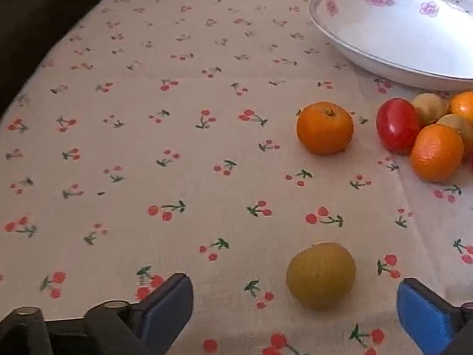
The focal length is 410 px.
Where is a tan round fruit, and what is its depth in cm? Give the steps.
Position in the image: (321, 273)
Opposite edges: (297, 299), (346, 250)
Apparent size = √((346 - 297)² + (299 - 250)²) = 69 px
Physical size ≈ 3.0 cm
Distance = focal length × physical size / apparent size = 410 × 3.0 / 69 = 17.8 cm
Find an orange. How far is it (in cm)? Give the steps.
Position in the image: (324, 129)
Opposite edges: (296, 128), (353, 128)
Apparent size = 353 - 296 = 57 px
Physical size ≈ 3.4 cm
Distance = focal length × physical size / apparent size = 410 × 3.4 / 57 = 24.5 cm
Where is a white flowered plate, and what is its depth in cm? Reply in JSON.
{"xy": [416, 39], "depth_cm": 36.4}
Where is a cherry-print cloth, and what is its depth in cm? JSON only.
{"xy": [147, 156], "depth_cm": 22.8}
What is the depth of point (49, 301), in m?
0.16
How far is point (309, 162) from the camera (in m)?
0.24
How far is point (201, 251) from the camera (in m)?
0.19
